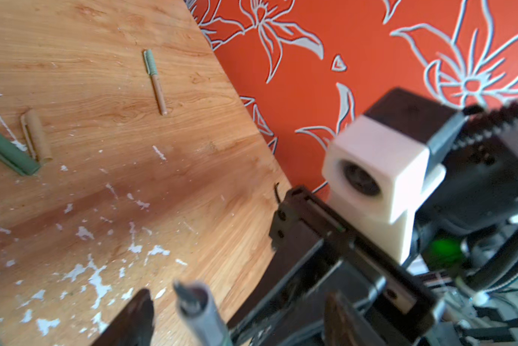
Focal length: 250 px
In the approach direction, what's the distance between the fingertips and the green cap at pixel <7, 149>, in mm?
About 158 mm.
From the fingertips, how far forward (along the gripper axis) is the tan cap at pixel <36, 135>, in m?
About 0.190 m.
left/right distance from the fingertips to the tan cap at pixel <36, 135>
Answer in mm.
Left: 211 mm.
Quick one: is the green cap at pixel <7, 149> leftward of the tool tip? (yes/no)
Yes.
